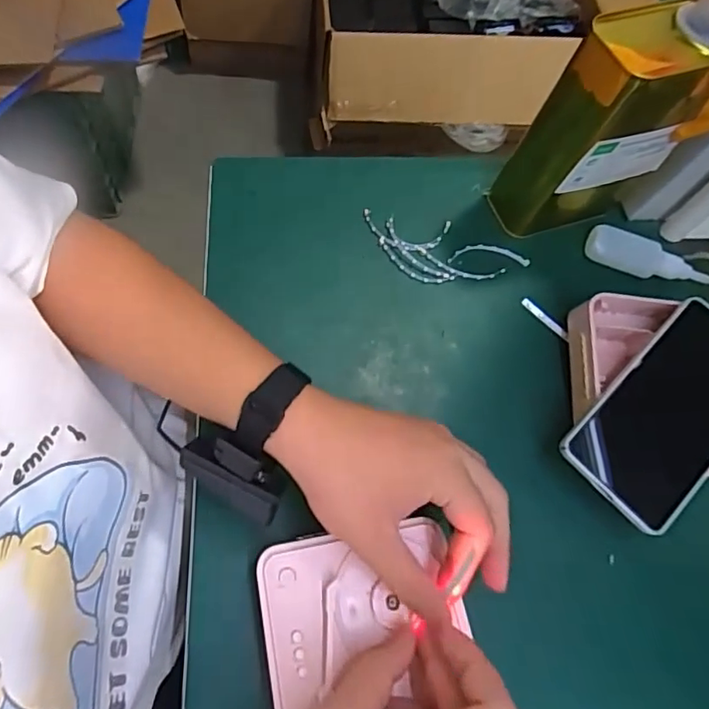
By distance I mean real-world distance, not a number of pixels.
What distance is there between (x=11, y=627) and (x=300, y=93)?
1457 mm

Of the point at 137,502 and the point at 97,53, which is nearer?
the point at 137,502

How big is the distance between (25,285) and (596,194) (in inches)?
19.46

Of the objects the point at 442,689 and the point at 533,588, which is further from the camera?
the point at 533,588

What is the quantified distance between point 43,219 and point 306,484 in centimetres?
24.0

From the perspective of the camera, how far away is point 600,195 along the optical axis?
20.80 inches

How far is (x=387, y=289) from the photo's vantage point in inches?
19.47

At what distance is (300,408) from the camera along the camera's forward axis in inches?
13.62

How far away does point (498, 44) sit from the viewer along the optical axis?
41.59 inches

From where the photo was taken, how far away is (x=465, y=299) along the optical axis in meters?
0.499

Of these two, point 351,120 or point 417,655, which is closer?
point 417,655

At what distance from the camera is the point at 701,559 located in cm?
46.8

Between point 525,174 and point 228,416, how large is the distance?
337 millimetres

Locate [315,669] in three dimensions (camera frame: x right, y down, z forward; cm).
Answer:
(-2.8, 18.2, 36.5)

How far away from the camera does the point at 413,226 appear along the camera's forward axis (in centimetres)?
50.4

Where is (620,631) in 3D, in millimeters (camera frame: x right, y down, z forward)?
(185, 191, 467)

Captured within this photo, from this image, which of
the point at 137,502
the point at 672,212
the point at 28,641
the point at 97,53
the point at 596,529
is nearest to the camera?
the point at 28,641

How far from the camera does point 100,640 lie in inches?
15.22

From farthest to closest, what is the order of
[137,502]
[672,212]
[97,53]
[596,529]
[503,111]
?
1. [503,111]
2. [97,53]
3. [672,212]
4. [596,529]
5. [137,502]

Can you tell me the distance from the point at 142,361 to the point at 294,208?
22.1cm

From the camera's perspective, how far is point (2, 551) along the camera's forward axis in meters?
0.304

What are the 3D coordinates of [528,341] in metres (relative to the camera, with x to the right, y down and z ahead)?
(0.144, -0.018, 0.496)

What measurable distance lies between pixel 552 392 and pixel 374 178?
24.5 cm
